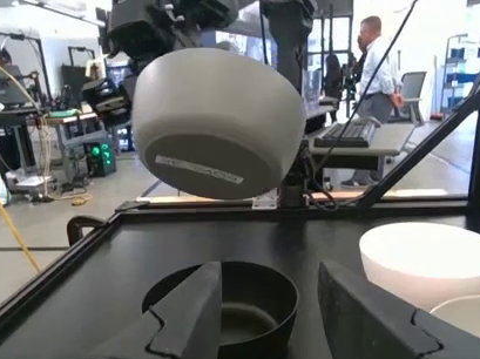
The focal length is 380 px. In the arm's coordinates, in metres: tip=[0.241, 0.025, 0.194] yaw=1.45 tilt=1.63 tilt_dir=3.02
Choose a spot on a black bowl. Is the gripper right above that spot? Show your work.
Black bowl: pixel (240, 307)
Going straight down, the gripper lands: below the image
Error right in the image ≈ -0.020 m
Error up in the image ≈ 0.310 m
Image right, in the arm's axes = (cos(yaw), sin(yaw)) = (cos(1.45), sin(1.45)) = (0.121, 0.993)
Image up, in the arm's axes = (-sin(yaw), cos(yaw)) = (-0.993, 0.121)
Move = error right × image right + error up × image up = -0.020 × (0.121, 0.993) + 0.310 × (-0.993, 0.121) = (-0.310, 0.018) m
Target = tip + move = (0.241, 0.025) + (-0.310, 0.018) = (-0.069, 0.043) m
Distance to move = √((-0.310)² + 0.018²) = 0.311 m
Lined up (within 0.02 m)? 0.311 ≥ 0.02, so no
